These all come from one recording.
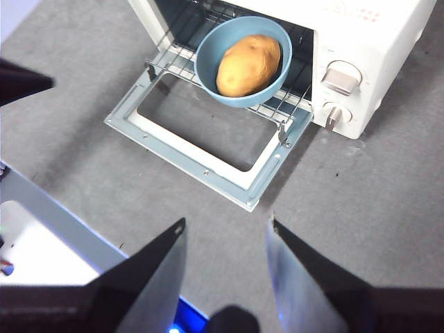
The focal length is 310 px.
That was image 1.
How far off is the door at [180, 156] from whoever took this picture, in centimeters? 46.8 centimeters
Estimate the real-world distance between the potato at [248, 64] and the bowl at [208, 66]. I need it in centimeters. 6.6 centimeters
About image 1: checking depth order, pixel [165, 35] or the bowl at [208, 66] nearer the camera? the bowl at [208, 66]
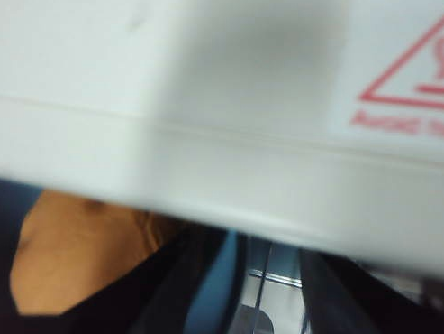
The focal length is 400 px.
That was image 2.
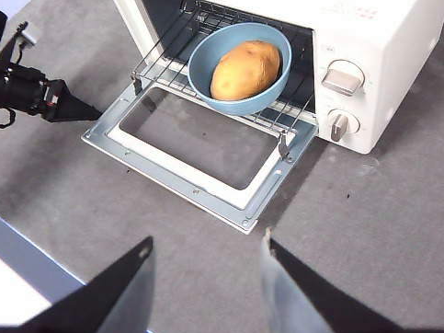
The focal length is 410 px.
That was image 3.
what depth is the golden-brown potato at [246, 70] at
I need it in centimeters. 46.3 centimeters
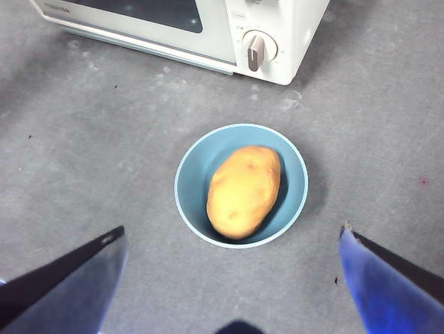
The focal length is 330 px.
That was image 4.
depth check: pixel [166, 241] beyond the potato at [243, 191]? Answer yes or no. yes
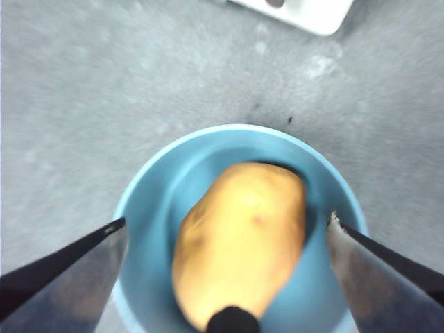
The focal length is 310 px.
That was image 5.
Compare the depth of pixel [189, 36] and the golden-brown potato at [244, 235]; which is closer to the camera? the golden-brown potato at [244, 235]
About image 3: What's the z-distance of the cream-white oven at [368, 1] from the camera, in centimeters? 37.4 centimeters
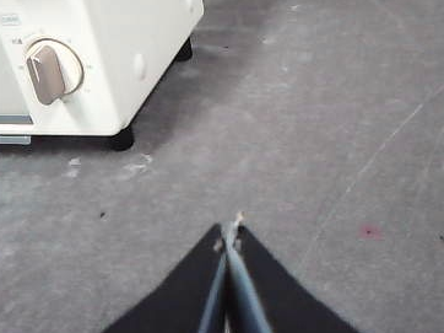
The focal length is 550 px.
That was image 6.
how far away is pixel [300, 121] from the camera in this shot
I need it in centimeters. 39.4 centimeters
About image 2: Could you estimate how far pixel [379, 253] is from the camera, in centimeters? 5.4 centimeters
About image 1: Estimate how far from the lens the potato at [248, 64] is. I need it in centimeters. 37.5 centimeters
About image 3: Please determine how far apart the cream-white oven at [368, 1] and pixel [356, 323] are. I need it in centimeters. 35.6 centimeters
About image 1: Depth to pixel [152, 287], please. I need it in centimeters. 8.4 centimeters
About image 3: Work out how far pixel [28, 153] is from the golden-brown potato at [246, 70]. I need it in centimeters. 39.4 centimeters
